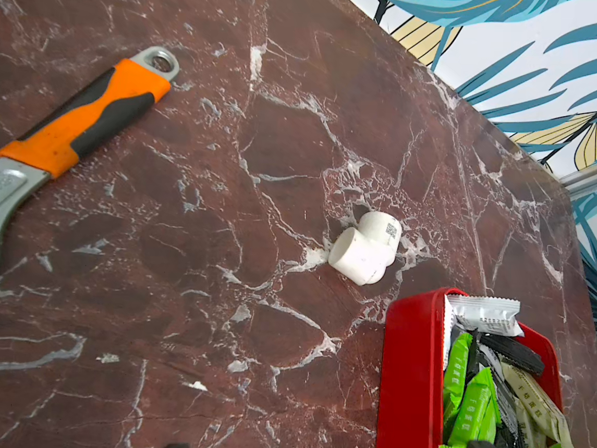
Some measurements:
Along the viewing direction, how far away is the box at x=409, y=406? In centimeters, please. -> 24.2 cm
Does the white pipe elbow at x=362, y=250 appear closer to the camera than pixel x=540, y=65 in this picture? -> Yes
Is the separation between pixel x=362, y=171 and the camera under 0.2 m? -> No
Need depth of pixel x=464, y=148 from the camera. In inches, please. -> 18.7 in
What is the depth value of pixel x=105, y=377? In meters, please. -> 0.186 m
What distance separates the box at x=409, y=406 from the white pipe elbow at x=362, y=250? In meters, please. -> 0.114 m
